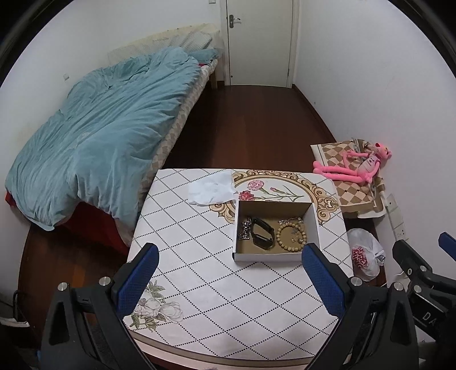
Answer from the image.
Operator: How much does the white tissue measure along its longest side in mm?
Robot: 127
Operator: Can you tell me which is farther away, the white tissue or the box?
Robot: white tissue
